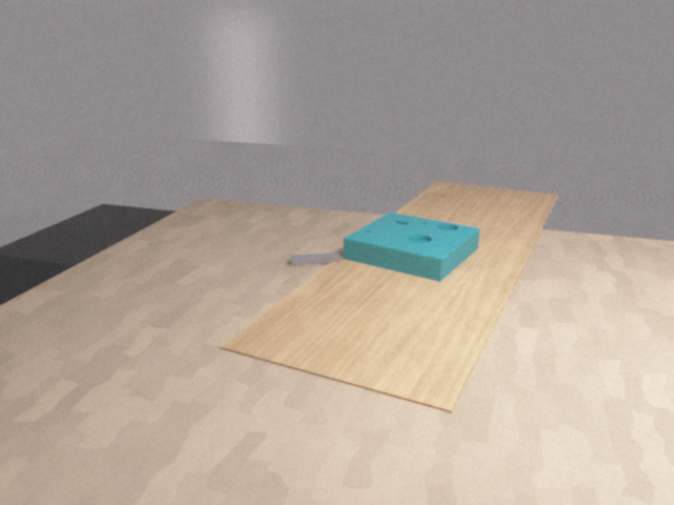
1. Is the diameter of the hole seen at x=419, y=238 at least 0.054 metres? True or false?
False
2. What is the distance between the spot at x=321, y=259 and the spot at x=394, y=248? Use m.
0.095 metres
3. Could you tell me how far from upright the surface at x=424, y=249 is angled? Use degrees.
89 deg
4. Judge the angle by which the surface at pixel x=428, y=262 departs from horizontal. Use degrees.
89 deg
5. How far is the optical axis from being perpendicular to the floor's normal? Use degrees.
22 deg
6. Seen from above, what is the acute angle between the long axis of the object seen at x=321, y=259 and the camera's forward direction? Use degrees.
82 deg
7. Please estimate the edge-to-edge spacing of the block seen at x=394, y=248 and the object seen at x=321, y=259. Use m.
0.005 metres
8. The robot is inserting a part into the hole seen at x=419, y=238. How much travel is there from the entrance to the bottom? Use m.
0.006 metres
